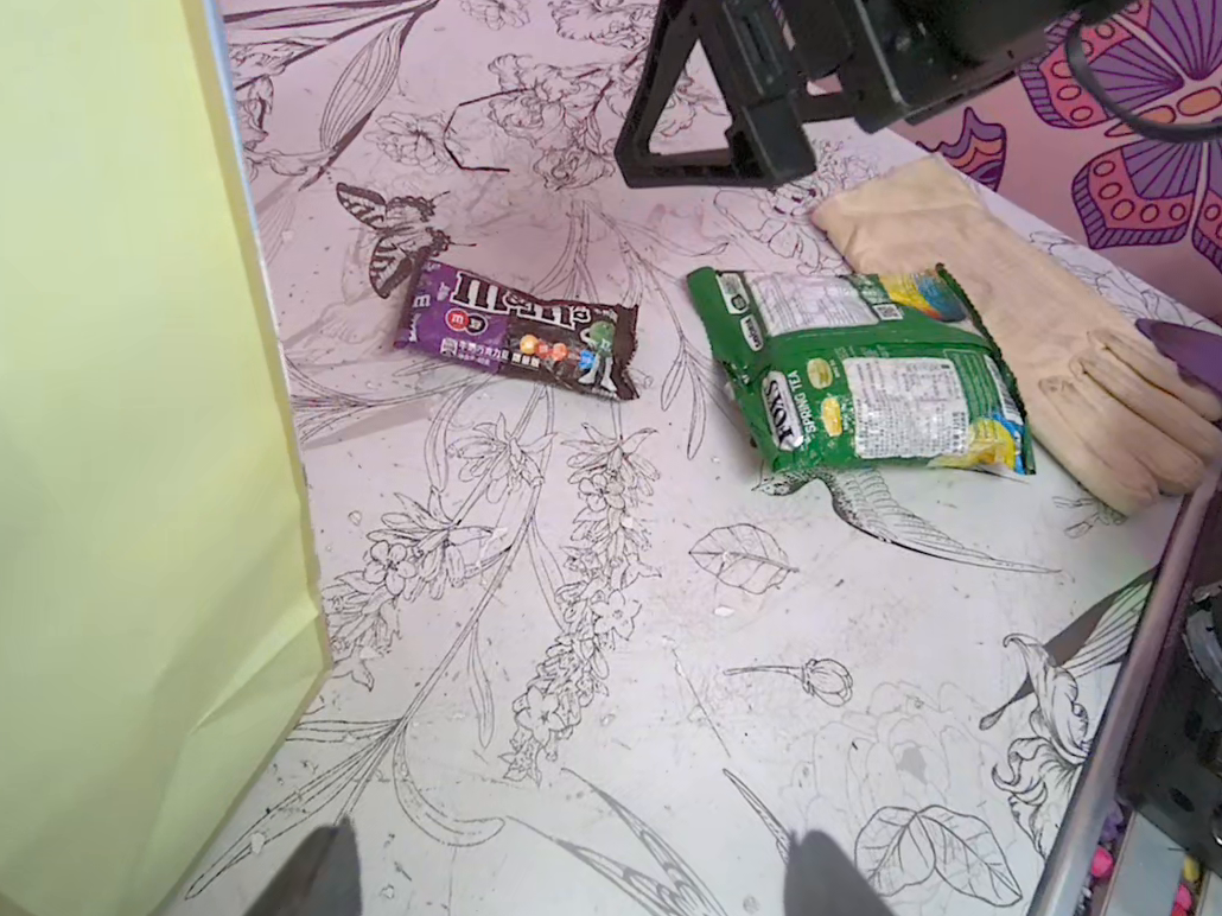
Operator: The location of the crinkly green-and-yellow packet at (853, 360): how do I move the pale glove at (1122, 419) there, using the camera's left/right, up/down and forward/back?
1) right: 17 cm / down: 3 cm / back: 4 cm
2) left: 17 cm / up: 3 cm / back: 4 cm
3) left: 17 cm / down: 3 cm / back: 4 cm
4) right: 17 cm / up: 3 cm / back: 4 cm
Robot: 2
Operator: width of the crinkly green-and-yellow packet less than 22 cm?
1) No
2) Yes
Robot: 2
